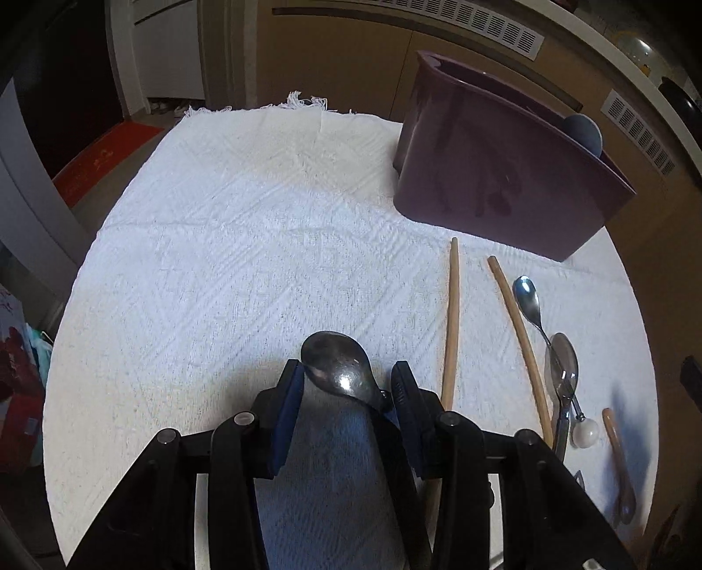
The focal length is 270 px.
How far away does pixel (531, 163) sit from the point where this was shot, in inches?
4.7 in
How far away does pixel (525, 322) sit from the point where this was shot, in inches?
6.2 in
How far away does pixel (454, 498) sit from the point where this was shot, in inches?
1.8 in
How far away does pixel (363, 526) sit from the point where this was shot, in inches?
3.7 in
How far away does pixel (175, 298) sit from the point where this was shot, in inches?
5.2 in
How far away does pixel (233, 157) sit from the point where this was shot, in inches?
7.6 in
